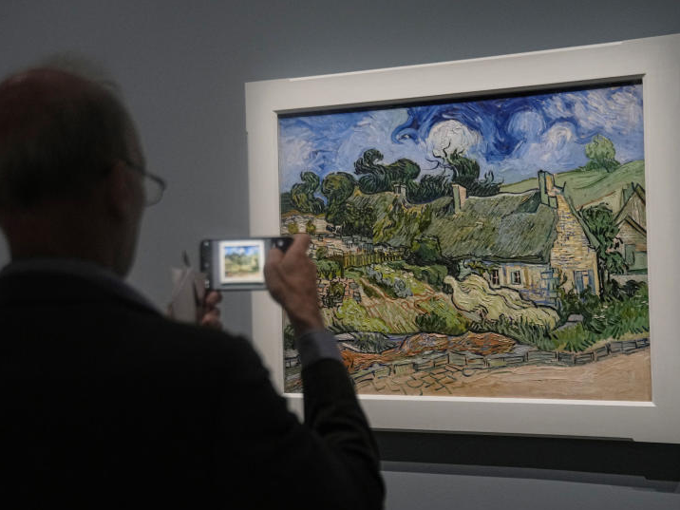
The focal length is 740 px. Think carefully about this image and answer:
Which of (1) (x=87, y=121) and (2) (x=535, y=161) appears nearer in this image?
(1) (x=87, y=121)

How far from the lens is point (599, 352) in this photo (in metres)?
1.48

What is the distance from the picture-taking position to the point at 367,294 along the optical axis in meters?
1.64

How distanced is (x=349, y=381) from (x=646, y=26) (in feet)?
3.51

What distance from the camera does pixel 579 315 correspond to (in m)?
1.50

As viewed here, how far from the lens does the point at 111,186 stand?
0.80 m

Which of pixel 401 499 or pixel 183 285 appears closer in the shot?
pixel 183 285

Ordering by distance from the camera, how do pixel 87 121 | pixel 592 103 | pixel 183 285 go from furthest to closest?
pixel 592 103
pixel 183 285
pixel 87 121

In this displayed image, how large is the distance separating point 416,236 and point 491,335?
0.87 ft

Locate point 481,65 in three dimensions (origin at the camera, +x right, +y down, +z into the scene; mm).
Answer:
(297, -397, 1561)

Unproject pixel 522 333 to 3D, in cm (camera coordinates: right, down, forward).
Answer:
(38, 16, 154)

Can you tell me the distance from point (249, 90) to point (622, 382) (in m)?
1.03

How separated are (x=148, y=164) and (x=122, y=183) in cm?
109

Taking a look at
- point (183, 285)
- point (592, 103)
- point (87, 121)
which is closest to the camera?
point (87, 121)

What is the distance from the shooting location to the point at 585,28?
5.08 feet

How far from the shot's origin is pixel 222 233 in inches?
70.5

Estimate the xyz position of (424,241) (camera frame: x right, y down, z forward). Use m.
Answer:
(0.18, -0.03, 1.60)

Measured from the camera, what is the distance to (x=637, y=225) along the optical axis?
4.79 feet

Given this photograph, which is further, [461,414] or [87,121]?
[461,414]

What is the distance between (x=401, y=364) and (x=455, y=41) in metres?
0.72

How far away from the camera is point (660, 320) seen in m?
1.44

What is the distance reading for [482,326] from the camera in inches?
61.6

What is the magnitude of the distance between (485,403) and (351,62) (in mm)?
816
